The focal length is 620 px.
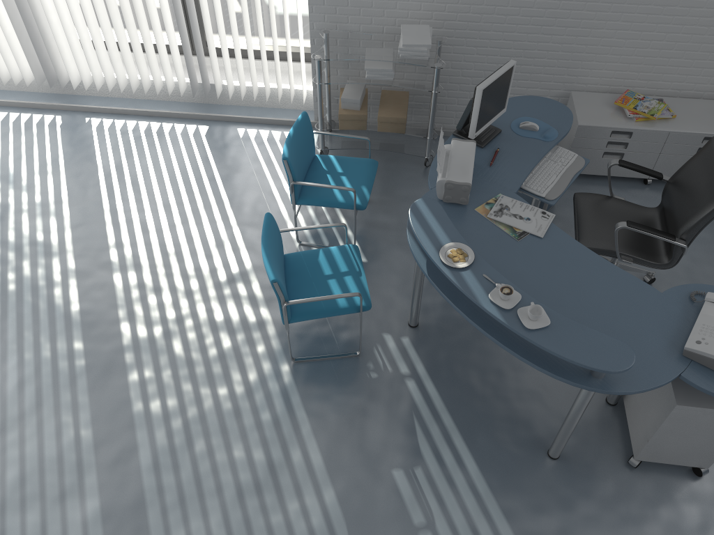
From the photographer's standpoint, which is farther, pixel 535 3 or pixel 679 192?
pixel 535 3

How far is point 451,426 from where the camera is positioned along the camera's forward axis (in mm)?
3235

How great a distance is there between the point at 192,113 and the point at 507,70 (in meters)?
2.73

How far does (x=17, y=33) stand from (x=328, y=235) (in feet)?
9.65

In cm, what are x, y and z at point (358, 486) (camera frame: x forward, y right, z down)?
(302, 1, 107)

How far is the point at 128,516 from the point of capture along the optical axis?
9.56ft

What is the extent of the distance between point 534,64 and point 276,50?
1914 millimetres

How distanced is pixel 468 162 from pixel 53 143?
3391mm

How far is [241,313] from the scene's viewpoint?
3.73 meters

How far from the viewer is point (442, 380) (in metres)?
3.42

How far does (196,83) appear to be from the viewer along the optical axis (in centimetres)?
503

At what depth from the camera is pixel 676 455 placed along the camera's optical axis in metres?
2.96

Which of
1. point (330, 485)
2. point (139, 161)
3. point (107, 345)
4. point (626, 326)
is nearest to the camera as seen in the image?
point (626, 326)

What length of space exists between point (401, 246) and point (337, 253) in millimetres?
735

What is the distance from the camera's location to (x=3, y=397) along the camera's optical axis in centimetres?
334

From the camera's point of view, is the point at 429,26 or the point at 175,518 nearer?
the point at 175,518

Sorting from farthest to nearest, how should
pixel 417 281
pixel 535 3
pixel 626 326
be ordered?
pixel 535 3 → pixel 417 281 → pixel 626 326

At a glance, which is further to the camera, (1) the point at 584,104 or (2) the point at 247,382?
(1) the point at 584,104

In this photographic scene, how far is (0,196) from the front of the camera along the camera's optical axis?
442cm

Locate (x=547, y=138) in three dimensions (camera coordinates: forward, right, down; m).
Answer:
(3.64, 1.12, -0.76)

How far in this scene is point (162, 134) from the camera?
4.94 m

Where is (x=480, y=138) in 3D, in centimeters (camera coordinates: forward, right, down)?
(362, 72, -75)

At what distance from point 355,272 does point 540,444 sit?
1315 millimetres
